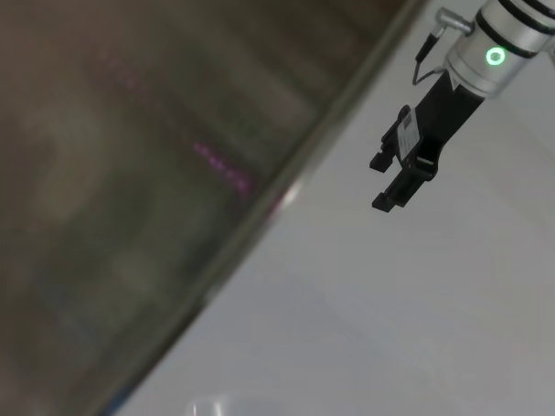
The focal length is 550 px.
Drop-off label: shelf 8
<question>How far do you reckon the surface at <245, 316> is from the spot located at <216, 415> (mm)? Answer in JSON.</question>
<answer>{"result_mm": 83}</answer>
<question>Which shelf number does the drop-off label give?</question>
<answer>Shelf 8</answer>
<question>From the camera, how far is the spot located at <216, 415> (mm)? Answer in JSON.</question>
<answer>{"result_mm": 454}</answer>
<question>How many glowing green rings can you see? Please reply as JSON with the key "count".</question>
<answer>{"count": 1}</answer>
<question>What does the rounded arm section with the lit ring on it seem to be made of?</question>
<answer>Silvery metal, perhaps aluminium</answer>
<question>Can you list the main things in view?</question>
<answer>Robot arm with gripper, blurry brownish panel with a pale edge, plain grey surface</answer>
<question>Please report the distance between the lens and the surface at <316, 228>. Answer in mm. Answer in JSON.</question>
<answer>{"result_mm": 515}</answer>
